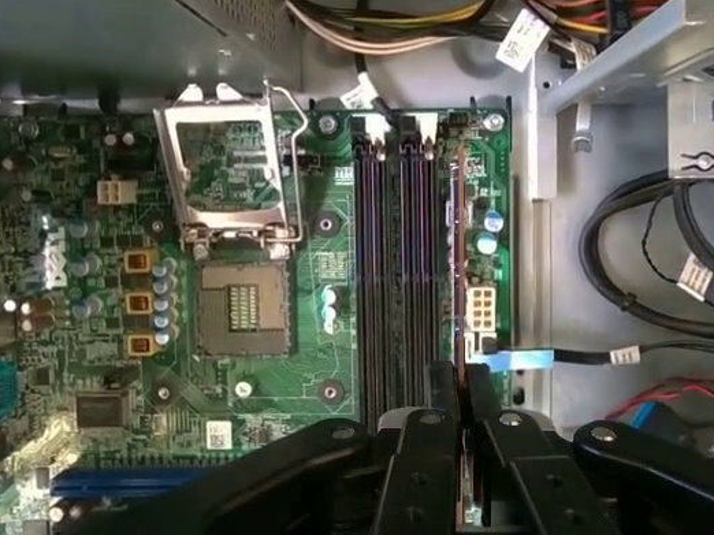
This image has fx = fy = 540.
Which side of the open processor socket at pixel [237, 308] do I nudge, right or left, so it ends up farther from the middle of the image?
right
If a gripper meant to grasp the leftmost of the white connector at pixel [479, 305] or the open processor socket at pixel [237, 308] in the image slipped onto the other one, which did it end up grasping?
the white connector
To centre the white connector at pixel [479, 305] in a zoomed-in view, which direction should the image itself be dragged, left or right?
left
